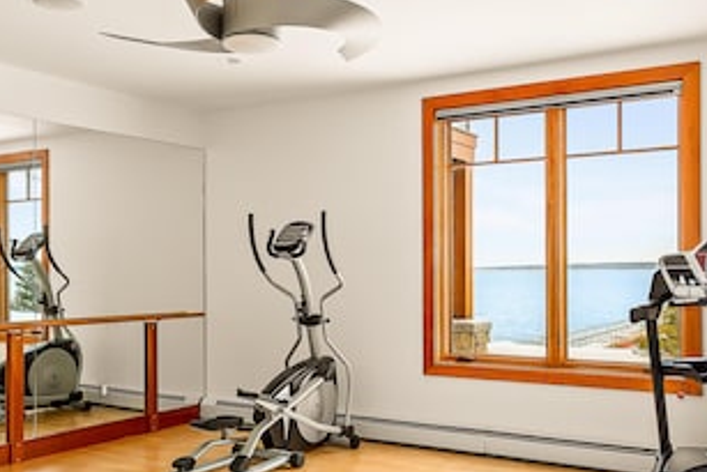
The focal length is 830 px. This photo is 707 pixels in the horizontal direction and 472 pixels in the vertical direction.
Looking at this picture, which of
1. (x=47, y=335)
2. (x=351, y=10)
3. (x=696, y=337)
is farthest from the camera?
(x=47, y=335)

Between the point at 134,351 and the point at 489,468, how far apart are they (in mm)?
2830

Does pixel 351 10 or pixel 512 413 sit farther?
pixel 512 413

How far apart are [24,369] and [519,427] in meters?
3.31

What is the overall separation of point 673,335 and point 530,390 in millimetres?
949

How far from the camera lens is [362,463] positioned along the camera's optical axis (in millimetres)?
5332

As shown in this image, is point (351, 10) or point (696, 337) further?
point (696, 337)

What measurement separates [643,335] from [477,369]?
109 cm

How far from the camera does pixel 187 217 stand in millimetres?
6803

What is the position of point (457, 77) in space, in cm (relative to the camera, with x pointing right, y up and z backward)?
(71, 109, -572)

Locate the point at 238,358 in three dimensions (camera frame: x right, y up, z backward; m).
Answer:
(-0.94, -1.00, -6.72)

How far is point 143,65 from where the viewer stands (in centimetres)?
544

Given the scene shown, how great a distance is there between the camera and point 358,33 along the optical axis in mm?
3461

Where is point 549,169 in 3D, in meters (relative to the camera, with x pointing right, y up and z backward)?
(1.29, 0.44, -5.45)

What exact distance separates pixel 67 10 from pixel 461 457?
3.65 m

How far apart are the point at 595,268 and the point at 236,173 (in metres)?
2.99

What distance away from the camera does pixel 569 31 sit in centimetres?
468

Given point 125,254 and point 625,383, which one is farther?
point 125,254

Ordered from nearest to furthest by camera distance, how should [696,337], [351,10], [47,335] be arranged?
[351,10]
[696,337]
[47,335]

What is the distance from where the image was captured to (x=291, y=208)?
6457mm

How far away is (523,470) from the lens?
5123mm

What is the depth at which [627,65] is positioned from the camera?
5117 millimetres

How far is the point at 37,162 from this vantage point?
5.60m
